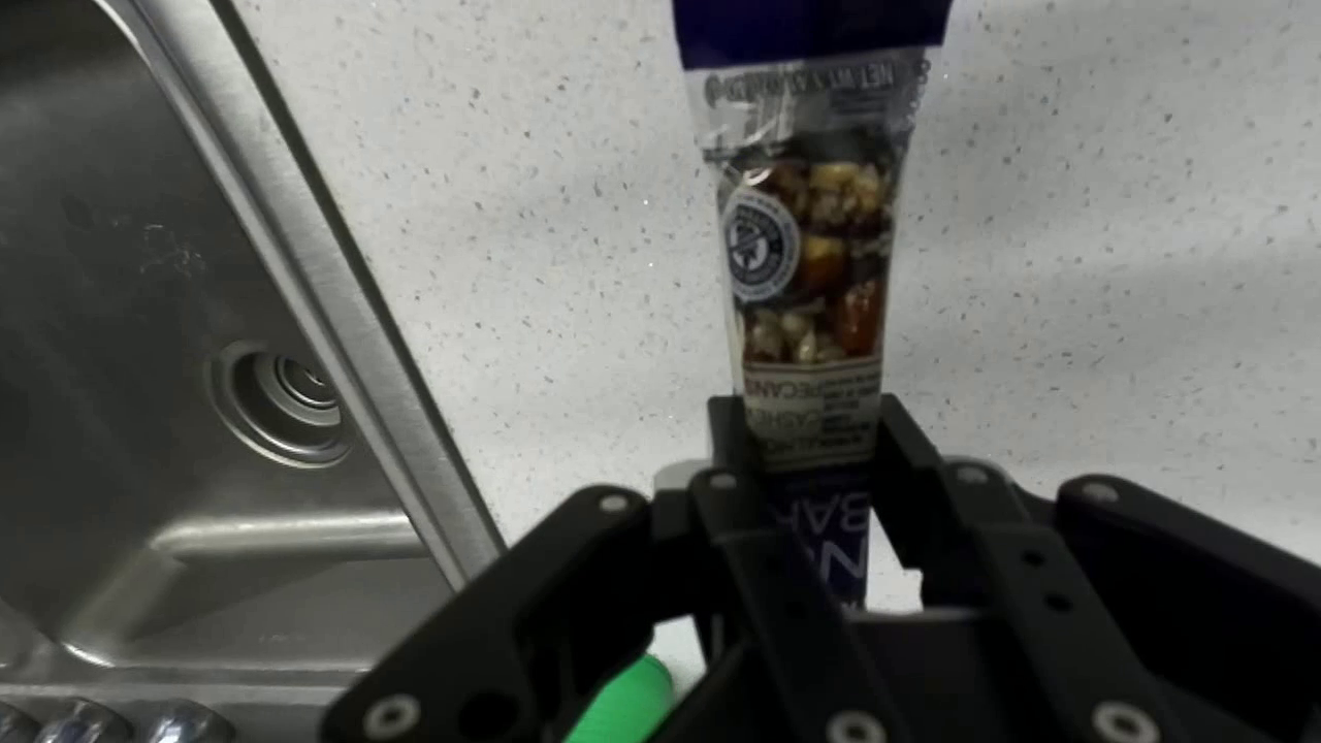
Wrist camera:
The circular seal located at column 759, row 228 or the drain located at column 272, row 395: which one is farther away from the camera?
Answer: Farther: the drain
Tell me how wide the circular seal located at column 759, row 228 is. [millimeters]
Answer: 13 mm or so.
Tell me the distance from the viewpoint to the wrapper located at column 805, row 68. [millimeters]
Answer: 116 mm, roughly.
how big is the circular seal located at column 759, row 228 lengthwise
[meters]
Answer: 0.019 m end to end.
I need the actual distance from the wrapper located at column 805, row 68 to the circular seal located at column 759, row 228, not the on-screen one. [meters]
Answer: Close to 0.026 m.
